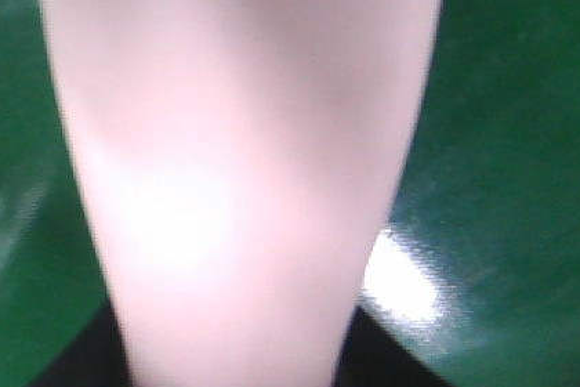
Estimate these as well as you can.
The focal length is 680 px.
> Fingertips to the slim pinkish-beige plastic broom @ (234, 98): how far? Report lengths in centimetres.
About 5.9 centimetres.
